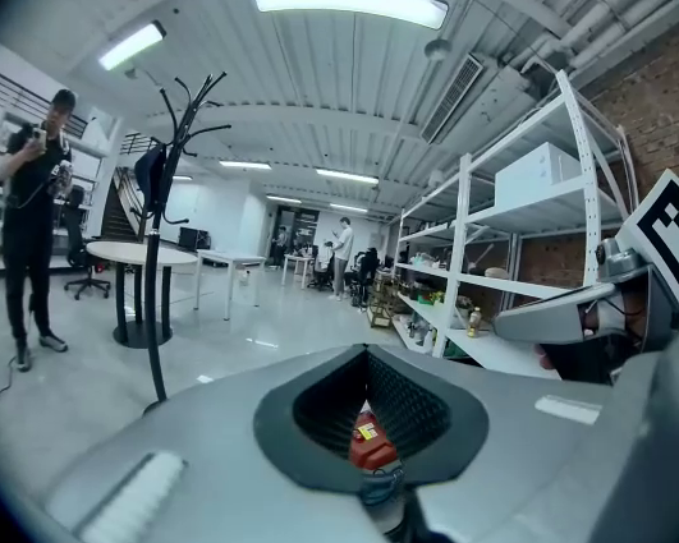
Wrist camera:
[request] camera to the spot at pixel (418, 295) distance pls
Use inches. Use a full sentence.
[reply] Measured from the camera, the spot at pixel (418, 295) is 87.0 inches away.
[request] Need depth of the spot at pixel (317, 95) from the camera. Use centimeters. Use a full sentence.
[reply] In this image, the depth of the spot at pixel (317, 95) is roughly 183.1 centimeters.
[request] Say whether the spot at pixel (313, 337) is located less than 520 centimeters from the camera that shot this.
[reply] Yes
